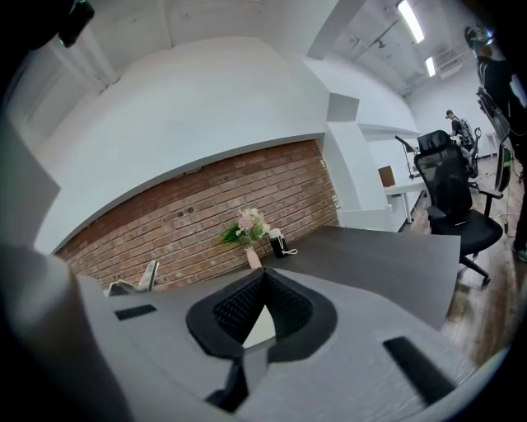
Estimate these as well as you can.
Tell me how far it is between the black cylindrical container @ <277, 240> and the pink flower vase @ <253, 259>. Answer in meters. 0.165
